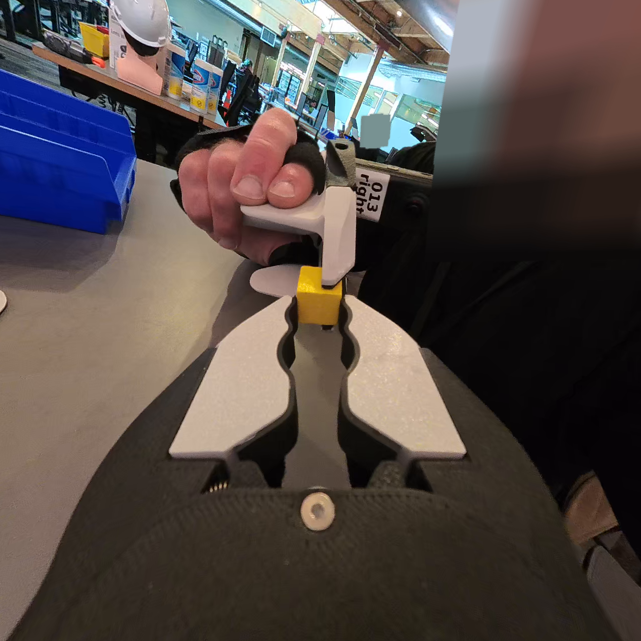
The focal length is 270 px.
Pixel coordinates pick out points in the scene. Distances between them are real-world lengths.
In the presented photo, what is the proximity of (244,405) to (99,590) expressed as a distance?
3.9 cm

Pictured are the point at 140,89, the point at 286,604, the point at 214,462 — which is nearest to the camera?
the point at 286,604

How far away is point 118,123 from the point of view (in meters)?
0.44

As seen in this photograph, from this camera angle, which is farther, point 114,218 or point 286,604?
point 114,218

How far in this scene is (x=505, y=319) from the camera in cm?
28.2

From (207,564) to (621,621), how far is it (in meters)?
0.54

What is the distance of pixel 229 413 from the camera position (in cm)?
7.1

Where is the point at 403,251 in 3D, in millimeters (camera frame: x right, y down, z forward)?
(115, -95, 381)

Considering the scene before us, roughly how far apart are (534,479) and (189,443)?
0.08 metres

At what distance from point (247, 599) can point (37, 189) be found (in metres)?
0.44

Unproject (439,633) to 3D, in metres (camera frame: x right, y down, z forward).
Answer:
(0.016, 0.042, 0.037)

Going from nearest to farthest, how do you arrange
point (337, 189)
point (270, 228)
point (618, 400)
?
point (337, 189)
point (270, 228)
point (618, 400)

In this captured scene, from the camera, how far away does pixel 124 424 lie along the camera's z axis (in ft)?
0.69

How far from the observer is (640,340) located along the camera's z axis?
22.4 cm

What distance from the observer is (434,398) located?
75 mm

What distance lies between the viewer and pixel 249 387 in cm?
7.8

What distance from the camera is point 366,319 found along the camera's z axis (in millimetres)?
108

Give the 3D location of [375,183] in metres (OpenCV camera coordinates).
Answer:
(0.045, -0.111, 0.224)

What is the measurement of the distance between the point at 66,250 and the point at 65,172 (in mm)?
84

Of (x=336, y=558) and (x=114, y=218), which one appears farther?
(x=114, y=218)

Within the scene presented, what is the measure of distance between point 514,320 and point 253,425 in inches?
11.79

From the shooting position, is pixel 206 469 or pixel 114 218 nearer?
pixel 206 469

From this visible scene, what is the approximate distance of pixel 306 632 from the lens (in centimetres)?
3.7
